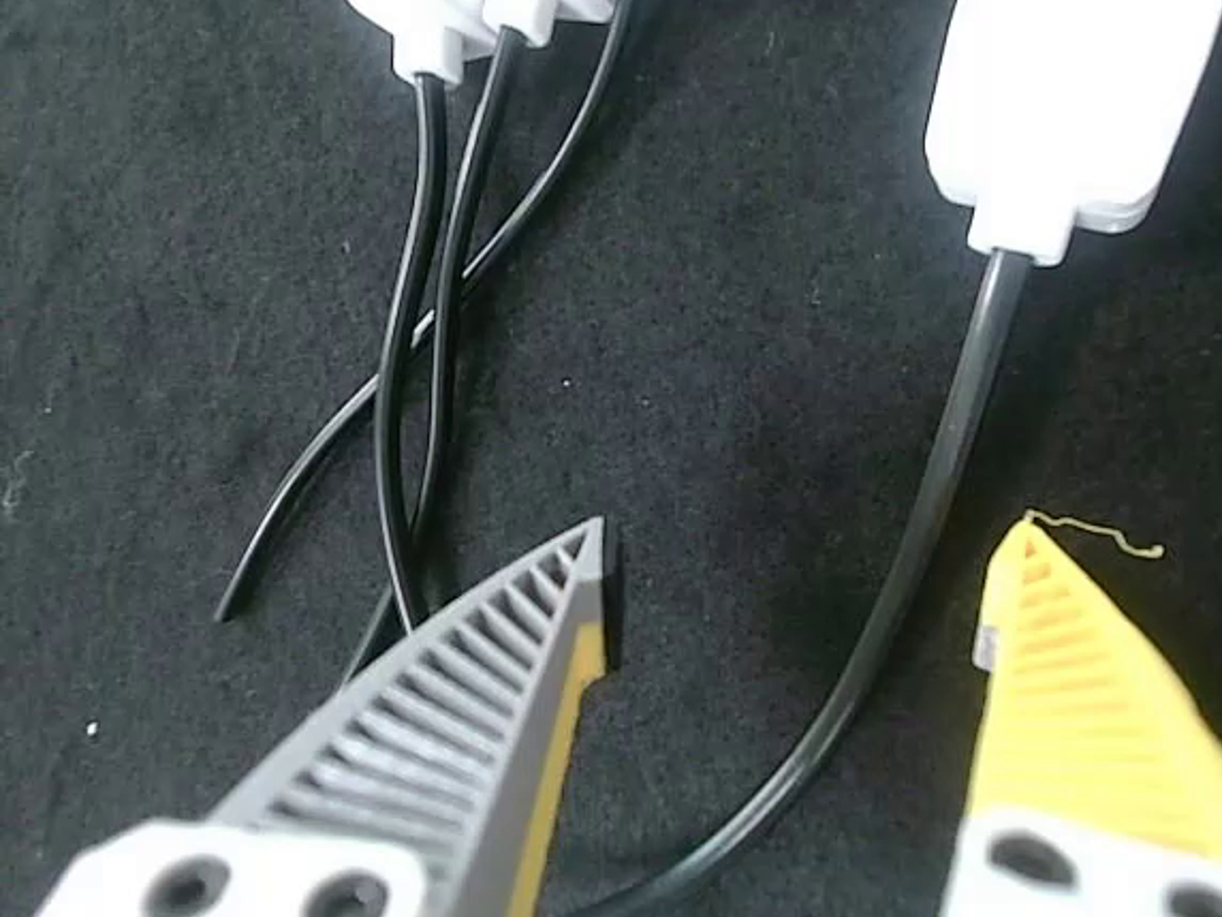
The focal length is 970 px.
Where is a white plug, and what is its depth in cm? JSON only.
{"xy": [1090, 11], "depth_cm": 12.0}
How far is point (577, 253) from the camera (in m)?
0.163
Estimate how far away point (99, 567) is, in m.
0.191
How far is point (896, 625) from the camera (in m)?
0.137
